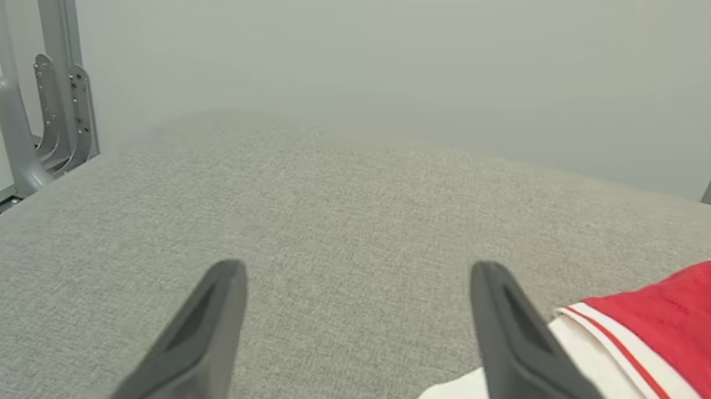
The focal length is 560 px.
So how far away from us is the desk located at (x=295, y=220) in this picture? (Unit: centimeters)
roughly 33.2 cm
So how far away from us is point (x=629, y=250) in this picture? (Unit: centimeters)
roughly 35.5 cm
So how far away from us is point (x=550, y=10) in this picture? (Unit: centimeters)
roughly 66.0 cm
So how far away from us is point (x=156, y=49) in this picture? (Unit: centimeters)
roughly 78.8 cm
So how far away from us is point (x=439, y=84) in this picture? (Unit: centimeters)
roughly 72.1 cm
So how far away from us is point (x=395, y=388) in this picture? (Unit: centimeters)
roughly 23.4 cm
